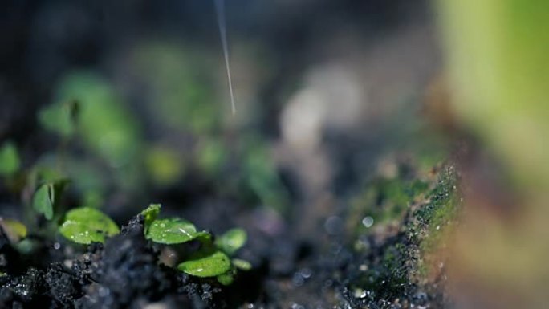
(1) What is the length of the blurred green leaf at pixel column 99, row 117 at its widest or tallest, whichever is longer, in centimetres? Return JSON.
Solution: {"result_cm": 1.9}
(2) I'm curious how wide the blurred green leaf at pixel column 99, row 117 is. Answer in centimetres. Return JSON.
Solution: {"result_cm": 1.0}
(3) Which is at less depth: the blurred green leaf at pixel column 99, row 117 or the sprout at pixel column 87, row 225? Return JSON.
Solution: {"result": "sprout"}
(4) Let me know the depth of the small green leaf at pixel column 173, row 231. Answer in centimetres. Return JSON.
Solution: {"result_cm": 12.9}
